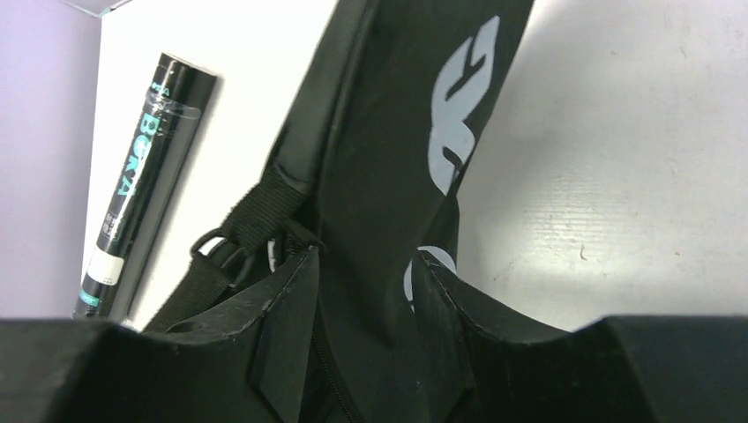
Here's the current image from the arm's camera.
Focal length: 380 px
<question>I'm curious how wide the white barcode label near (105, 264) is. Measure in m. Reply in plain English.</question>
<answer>Something like 0.043 metres.</answer>
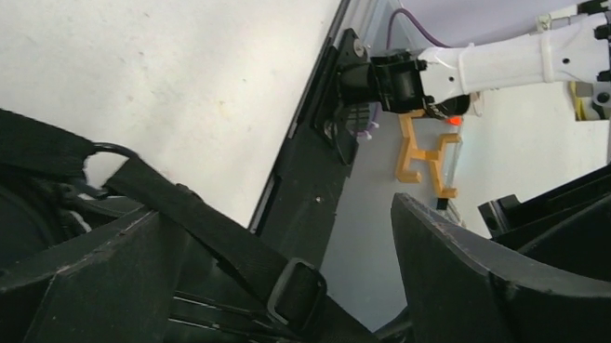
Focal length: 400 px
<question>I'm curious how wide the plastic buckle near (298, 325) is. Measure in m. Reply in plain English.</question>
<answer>Something like 0.018 metres.</answer>
